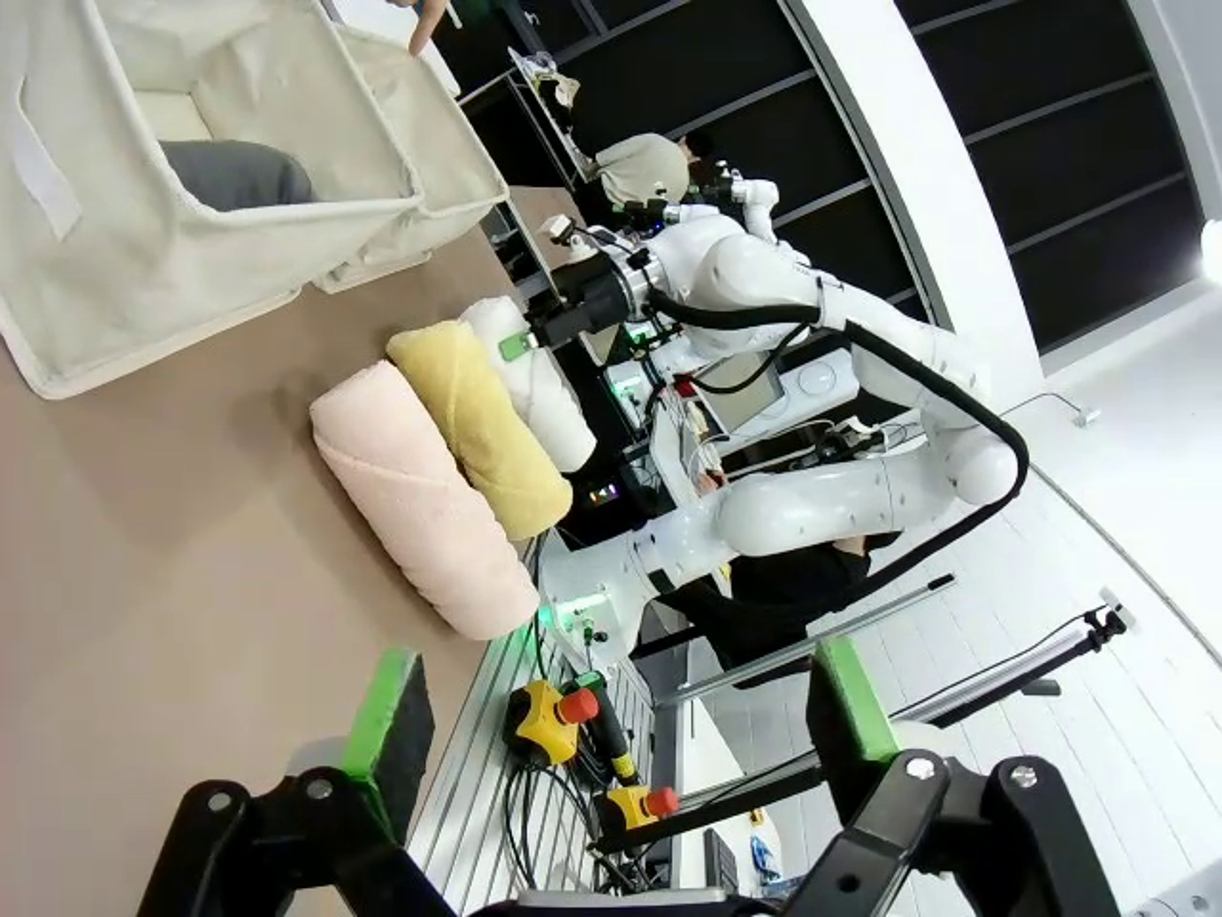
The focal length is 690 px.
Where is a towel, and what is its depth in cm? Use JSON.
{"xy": [379, 440], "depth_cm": 43.4}
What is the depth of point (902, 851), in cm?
7.6
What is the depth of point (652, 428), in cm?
224.9
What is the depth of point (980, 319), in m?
4.17
